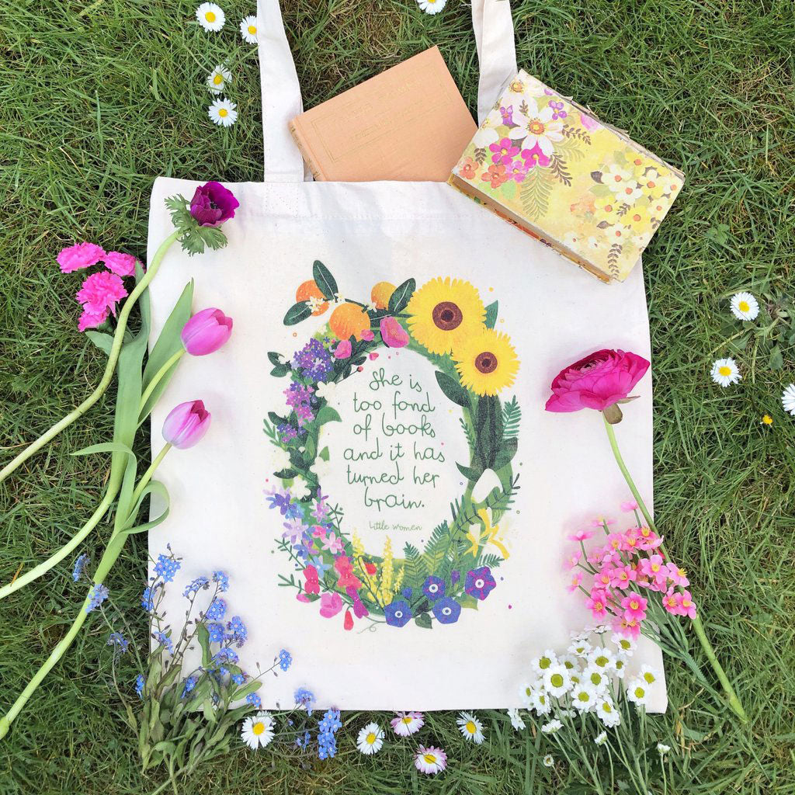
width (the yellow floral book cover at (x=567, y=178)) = 0.097 m
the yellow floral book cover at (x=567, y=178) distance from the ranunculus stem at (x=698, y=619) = 0.351 m
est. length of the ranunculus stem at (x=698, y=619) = 0.257 m
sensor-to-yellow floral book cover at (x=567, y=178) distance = 0.693 m
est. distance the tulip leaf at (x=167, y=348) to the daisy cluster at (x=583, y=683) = 0.397 m
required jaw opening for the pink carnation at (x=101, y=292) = 0.037 m
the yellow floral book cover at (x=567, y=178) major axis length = 0.151 m
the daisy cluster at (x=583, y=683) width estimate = 0.108 m
